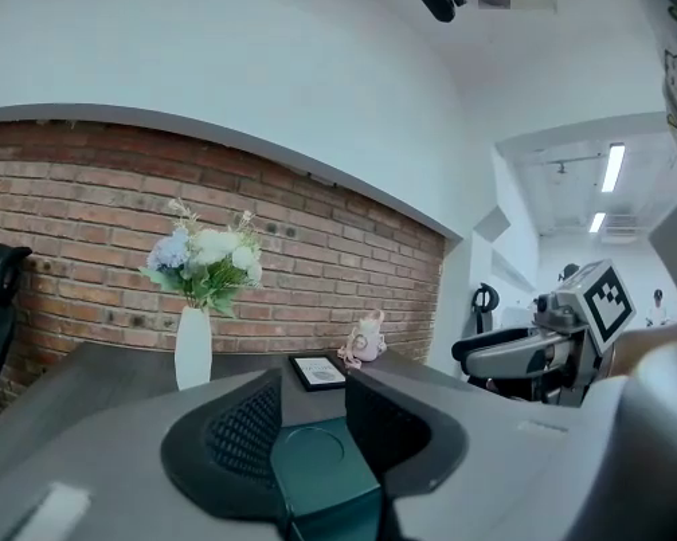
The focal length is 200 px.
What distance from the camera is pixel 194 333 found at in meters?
0.315

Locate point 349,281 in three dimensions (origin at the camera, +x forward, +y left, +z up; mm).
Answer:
(859, -49, -45)

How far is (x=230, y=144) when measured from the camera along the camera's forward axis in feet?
1.673

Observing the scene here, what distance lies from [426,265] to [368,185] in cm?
67.4

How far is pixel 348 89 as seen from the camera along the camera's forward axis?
2.159 feet

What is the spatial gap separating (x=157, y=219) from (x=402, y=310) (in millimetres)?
1132

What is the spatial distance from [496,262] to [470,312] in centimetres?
104.6

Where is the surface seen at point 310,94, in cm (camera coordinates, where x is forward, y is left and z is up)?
(56.9, 7.7, 60.5)

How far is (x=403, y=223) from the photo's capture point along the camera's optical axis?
1049mm

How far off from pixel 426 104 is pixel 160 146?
1.339 meters

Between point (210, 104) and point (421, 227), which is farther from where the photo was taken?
point (421, 227)

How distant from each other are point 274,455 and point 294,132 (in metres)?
0.754

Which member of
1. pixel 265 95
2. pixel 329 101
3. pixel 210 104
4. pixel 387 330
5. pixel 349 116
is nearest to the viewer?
pixel 210 104

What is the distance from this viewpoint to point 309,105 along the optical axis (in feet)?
1.869

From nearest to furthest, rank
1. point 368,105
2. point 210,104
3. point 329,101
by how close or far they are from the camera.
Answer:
point 210,104 → point 329,101 → point 368,105

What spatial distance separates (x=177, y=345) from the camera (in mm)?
303

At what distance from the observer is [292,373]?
0.555 metres

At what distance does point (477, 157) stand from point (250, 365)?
1.679 m

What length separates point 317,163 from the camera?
24.16 inches

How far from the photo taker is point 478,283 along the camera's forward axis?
4.008 ft

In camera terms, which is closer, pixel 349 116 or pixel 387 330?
pixel 349 116

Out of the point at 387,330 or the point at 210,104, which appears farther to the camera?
the point at 387,330

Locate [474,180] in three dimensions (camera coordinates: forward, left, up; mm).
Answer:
(1147, -883, 574)
